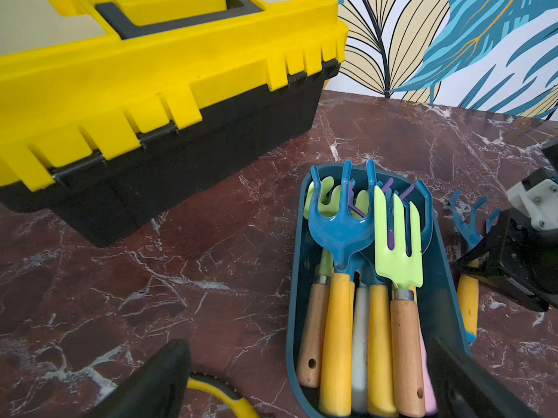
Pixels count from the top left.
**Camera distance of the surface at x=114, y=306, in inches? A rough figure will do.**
11 in

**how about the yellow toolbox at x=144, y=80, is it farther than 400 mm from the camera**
No

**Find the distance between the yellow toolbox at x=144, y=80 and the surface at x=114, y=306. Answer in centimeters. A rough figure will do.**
20 cm

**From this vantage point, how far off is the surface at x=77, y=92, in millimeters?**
175 mm

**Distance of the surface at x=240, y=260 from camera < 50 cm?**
Yes

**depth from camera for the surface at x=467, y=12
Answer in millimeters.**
388 mm

